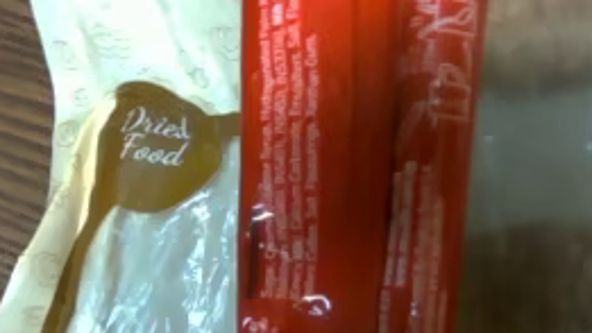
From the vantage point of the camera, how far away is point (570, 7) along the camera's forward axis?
0.101 metres

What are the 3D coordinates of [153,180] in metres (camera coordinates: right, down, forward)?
(-0.022, 0.002, 0.118)

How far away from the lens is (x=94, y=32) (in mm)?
122

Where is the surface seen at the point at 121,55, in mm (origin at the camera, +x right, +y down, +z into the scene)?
(-28, -17, 121)

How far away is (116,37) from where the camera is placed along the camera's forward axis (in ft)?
0.396

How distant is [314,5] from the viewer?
78 millimetres

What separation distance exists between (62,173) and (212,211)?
0.033 m

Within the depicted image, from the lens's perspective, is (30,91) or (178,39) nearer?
(178,39)

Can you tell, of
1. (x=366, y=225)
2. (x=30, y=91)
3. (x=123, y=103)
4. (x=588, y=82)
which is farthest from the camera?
(x=30, y=91)

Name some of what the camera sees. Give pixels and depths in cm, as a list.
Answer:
- long red stick packet (352,186): 7.6 cm

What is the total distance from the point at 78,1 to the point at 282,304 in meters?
0.070

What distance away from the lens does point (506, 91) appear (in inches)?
4.07

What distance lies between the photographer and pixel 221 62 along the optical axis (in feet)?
0.374

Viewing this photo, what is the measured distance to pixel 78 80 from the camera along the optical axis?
12.6 centimetres

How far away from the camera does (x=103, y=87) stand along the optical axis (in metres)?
0.123

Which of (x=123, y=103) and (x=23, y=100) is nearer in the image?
(x=123, y=103)

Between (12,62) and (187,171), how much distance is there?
0.159 feet

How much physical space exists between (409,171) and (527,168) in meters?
0.033
